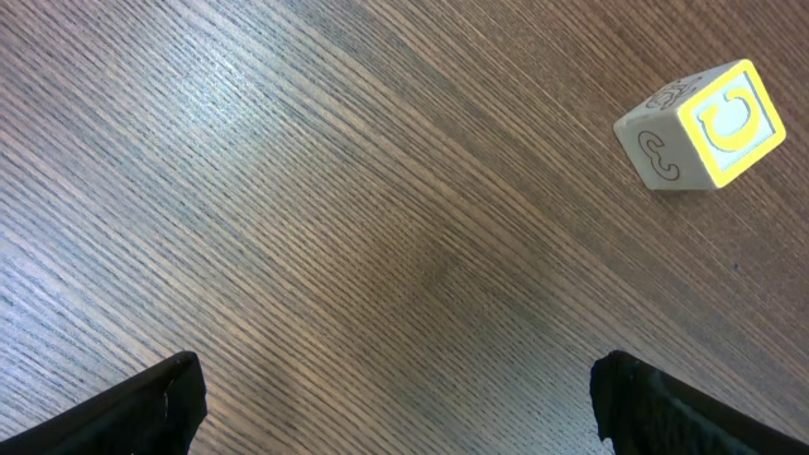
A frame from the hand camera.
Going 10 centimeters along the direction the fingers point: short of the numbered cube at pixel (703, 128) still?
No.
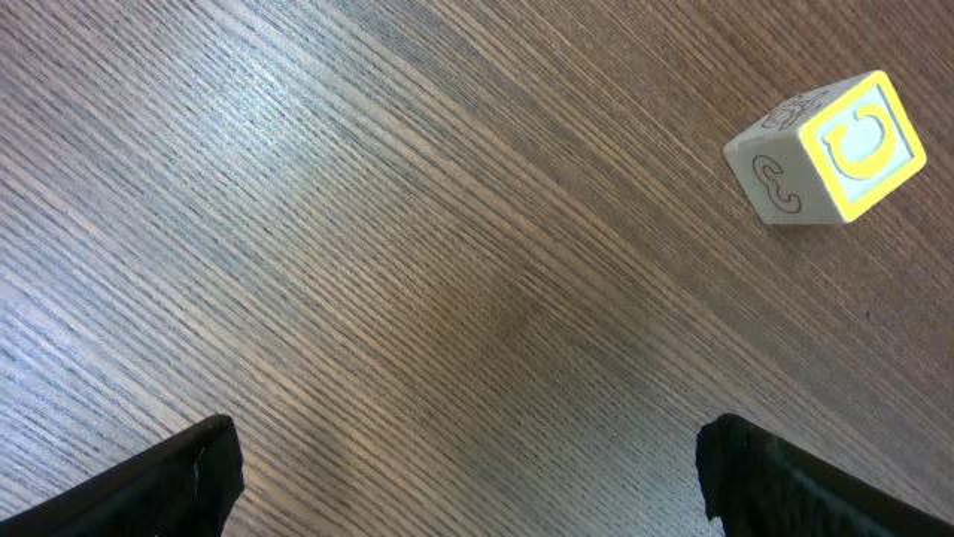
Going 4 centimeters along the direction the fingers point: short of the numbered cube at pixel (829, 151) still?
Yes.
